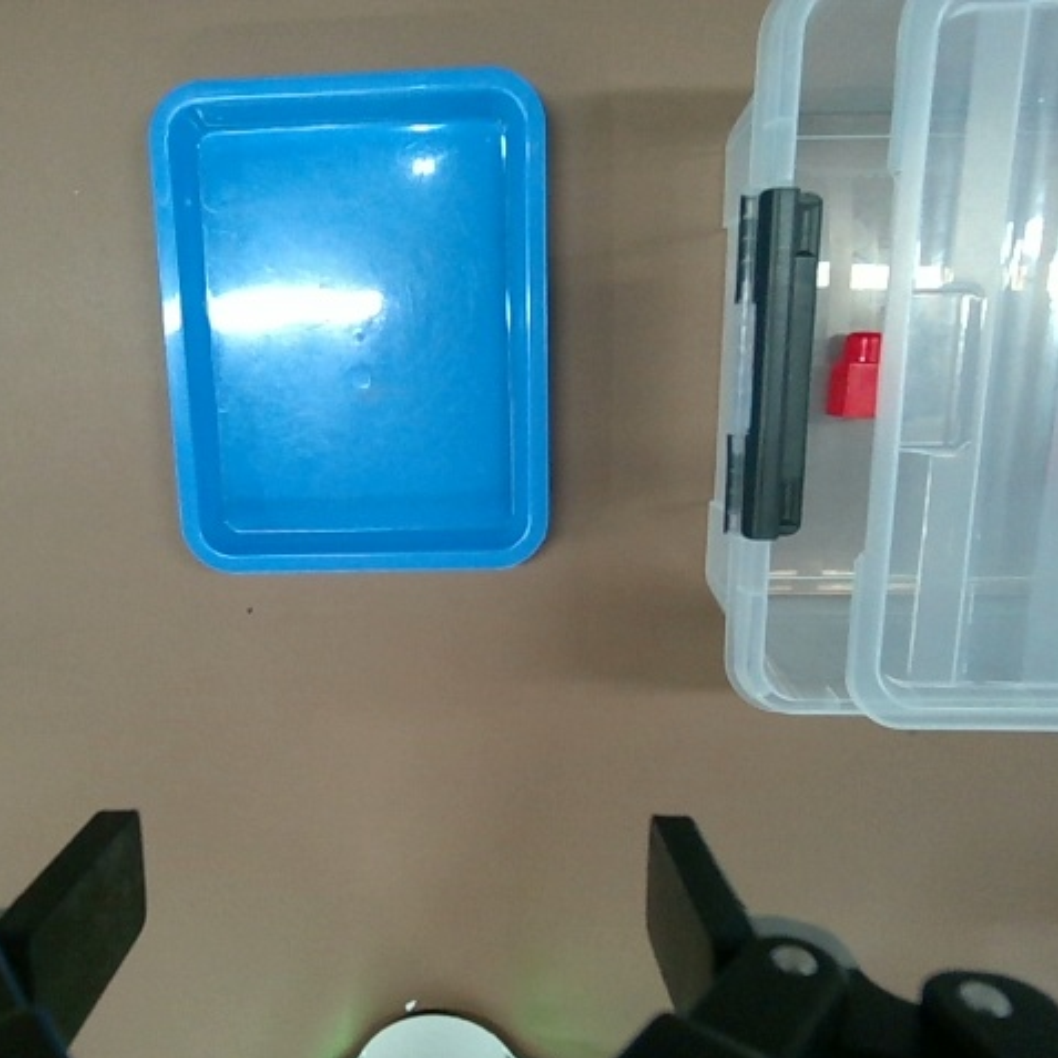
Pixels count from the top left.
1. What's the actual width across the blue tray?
26.1 centimetres
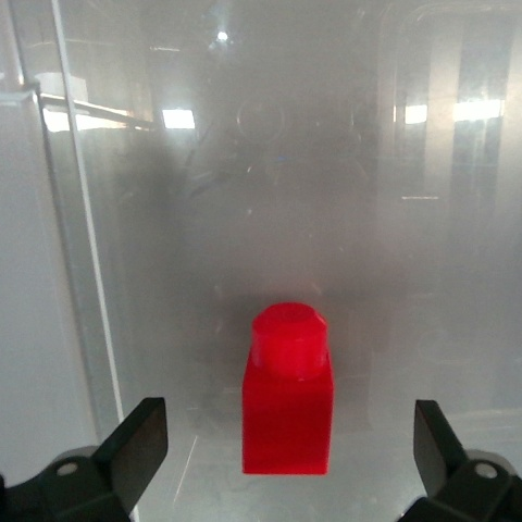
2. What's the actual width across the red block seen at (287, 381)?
3.0 centimetres
